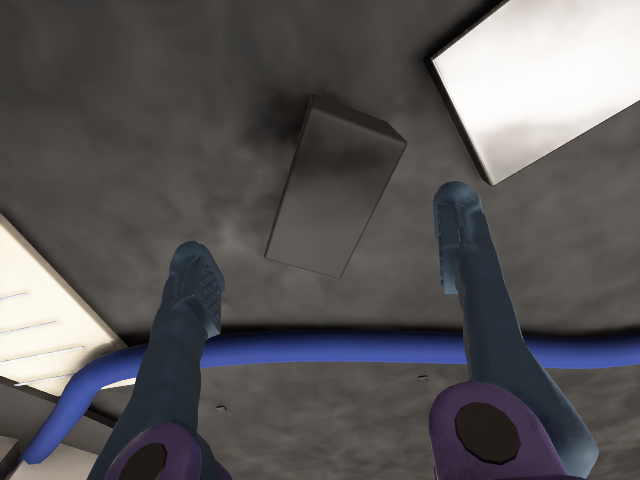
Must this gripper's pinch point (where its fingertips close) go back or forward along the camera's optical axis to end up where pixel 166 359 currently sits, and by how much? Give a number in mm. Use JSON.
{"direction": "back", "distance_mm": 52}

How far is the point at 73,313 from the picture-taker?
0.257 metres

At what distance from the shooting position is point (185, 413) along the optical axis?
0.256 feet

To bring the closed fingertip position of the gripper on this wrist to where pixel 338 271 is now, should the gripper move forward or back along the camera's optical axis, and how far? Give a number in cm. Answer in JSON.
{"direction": "forward", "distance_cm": 4.4}

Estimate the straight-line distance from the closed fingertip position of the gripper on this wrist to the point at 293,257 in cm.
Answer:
4.3

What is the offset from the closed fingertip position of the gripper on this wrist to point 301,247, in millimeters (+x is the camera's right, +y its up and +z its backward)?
(-11, -5, -35)

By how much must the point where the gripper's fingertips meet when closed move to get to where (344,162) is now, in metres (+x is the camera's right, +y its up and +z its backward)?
(0.012, 0.037, -0.008)

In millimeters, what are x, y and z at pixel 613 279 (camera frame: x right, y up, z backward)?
(249, -33, -248)

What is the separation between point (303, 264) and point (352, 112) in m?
0.090

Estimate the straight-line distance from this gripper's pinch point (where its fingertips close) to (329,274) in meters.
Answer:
0.051

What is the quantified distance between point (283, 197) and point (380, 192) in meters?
0.051

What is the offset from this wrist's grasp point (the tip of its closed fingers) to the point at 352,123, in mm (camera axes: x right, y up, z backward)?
(15, 53, 1)

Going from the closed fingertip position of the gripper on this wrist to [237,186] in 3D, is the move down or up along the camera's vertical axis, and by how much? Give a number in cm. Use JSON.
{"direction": "up", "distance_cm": 3.6}

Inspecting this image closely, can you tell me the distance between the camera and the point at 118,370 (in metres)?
0.259

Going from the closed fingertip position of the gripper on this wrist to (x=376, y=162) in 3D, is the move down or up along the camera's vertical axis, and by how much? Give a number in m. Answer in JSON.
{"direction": "up", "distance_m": 0.037}

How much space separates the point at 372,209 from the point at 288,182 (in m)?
0.047

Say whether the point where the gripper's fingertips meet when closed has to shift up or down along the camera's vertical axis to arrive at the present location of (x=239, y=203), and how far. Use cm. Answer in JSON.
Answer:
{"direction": "up", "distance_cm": 2.6}

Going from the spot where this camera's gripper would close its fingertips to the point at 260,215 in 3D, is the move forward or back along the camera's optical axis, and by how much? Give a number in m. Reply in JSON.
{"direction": "forward", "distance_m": 0.080}

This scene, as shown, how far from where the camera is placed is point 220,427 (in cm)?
38.0

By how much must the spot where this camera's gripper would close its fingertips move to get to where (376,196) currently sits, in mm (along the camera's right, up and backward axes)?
(30, 22, -18)
